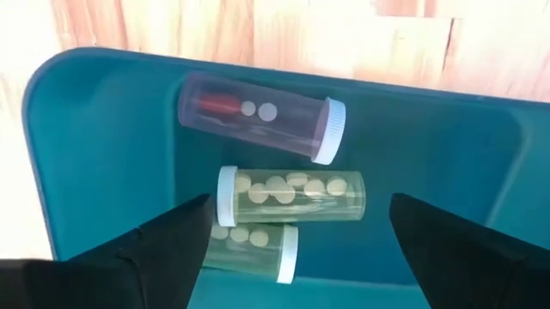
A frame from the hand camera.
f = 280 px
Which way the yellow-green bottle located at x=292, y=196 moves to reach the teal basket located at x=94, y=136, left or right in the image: left.
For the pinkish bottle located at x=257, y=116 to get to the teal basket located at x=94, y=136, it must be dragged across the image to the left.
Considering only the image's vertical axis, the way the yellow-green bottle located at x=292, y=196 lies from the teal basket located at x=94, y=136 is down.
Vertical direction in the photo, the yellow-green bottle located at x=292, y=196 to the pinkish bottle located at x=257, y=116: up.
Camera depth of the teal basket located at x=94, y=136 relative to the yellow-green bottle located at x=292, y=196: closer.
